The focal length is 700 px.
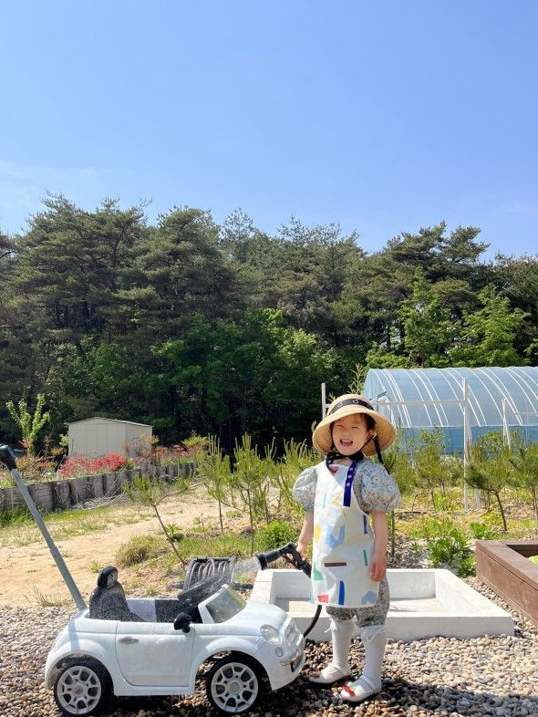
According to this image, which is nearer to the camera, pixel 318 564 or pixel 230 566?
pixel 318 564

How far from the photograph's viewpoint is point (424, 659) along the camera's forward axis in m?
3.81

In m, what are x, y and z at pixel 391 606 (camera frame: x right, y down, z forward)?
(0.90, 1.81, 5.06)

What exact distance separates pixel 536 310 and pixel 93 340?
57.6ft

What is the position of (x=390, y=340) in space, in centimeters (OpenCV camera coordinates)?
(505, -73, 2903)

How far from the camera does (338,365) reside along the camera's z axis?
2782 centimetres

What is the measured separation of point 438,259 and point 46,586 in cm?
2526

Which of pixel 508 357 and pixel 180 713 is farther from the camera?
pixel 508 357

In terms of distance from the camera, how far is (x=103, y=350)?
83.4 feet

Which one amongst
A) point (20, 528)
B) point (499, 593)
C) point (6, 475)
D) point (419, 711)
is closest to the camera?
point (419, 711)

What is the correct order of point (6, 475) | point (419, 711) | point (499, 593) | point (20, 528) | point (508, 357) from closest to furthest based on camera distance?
point (419, 711), point (499, 593), point (20, 528), point (6, 475), point (508, 357)

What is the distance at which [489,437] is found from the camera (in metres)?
12.6

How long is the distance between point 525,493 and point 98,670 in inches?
288

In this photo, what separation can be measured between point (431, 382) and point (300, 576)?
1275 centimetres

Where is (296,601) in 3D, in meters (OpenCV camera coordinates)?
(0.21, 1.86, 5.33)

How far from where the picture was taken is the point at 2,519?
11.1 meters

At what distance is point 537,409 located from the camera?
1624 centimetres

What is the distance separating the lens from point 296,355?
26736 mm

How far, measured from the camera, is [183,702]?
3.32m

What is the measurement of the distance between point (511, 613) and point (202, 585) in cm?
231

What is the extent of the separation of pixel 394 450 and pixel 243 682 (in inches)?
172

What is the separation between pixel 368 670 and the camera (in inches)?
129

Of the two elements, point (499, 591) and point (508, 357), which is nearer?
point (499, 591)
